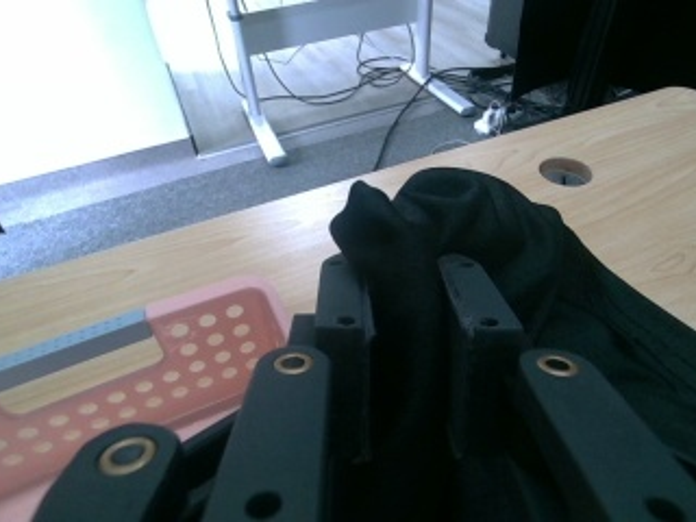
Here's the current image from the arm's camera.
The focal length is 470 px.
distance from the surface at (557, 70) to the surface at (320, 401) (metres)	1.67
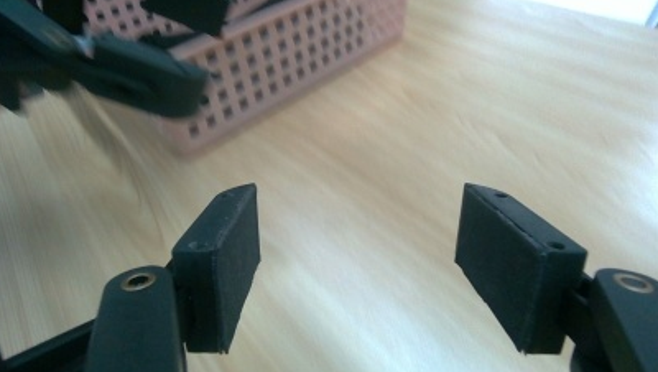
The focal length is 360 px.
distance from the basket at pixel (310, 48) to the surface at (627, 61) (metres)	0.30
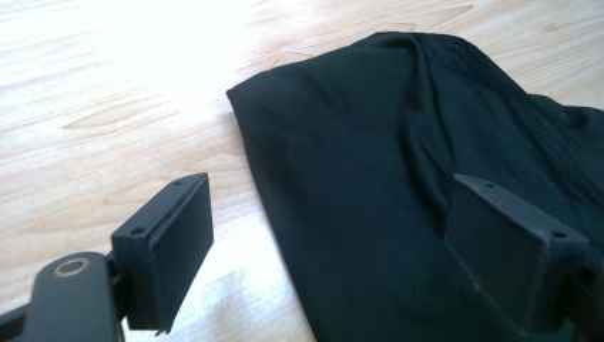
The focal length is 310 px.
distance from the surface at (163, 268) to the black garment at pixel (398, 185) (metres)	0.11
